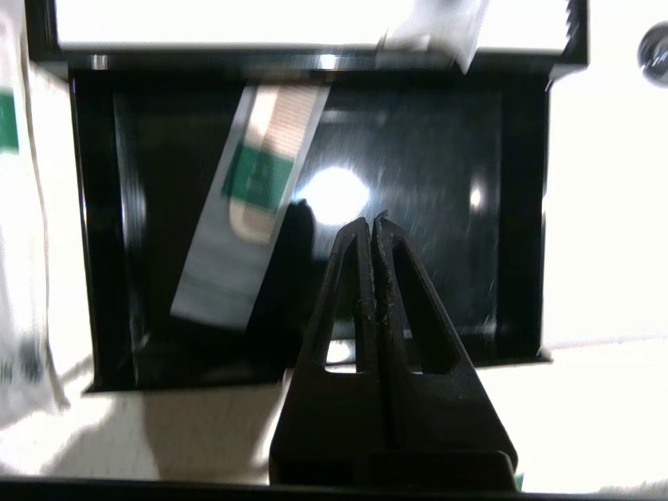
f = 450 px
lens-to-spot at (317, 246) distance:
0.242m
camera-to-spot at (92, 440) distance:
0.234m
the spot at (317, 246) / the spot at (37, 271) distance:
0.140m
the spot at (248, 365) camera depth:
0.240m
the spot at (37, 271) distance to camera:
0.220m
